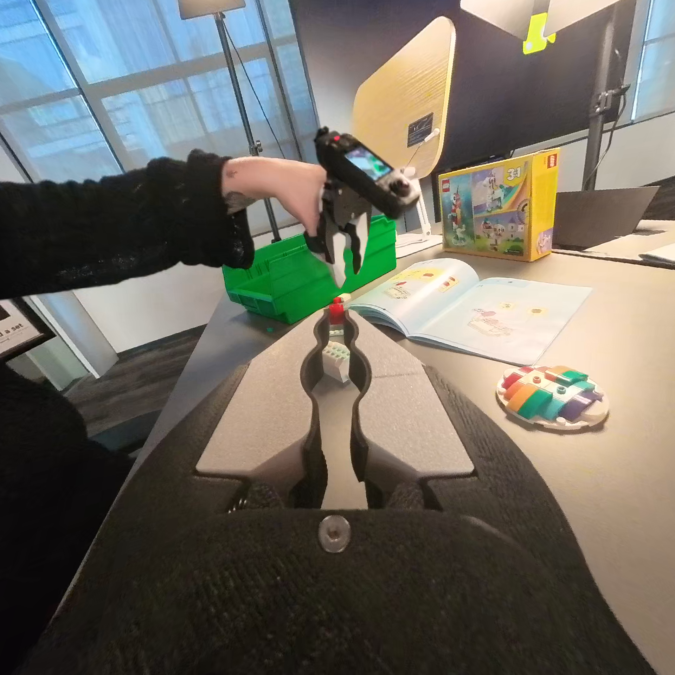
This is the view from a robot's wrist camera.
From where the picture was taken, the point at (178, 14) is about 7 ft away.
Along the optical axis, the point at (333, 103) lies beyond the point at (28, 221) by 3 ft.
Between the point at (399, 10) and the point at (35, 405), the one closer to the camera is the point at (35, 405).
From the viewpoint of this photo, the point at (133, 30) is 7 ft away.
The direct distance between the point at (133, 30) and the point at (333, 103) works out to 7 ft.
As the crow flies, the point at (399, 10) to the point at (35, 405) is 6 ft.
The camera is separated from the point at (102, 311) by 9 ft.
